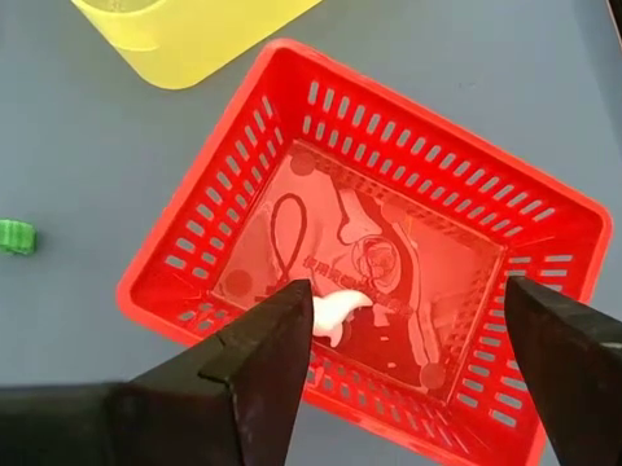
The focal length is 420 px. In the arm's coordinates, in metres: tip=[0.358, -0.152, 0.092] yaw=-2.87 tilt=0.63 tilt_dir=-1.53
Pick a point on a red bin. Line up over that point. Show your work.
Red bin: pixel (564, 206)
Where the gripper would land: (357, 321)
Gap right in the picture ≈ 0.077 m
Gap up in the picture ≈ 0.044 m
Picture right, in the arm's axes = (cos(yaw), sin(yaw)) = (cos(-2.87), sin(-2.87)) = (-0.963, -0.268)
Picture up, in the arm's axes = (-sin(yaw), cos(yaw)) = (0.268, -0.963)
Move = gap right * picture right + gap up * picture up = 0.077 * (-0.963, -0.268) + 0.044 * (0.268, -0.963) = (-0.062, -0.063) m
Target = tip + move = (0.358, -0.152) + (-0.062, -0.063) = (0.296, -0.215) m
Distance to move = sqrt((-0.062)^2 + (-0.063)^2) = 0.088 m
Lined up before moving (within 0.02 m)? 0.088 >= 0.02, so no
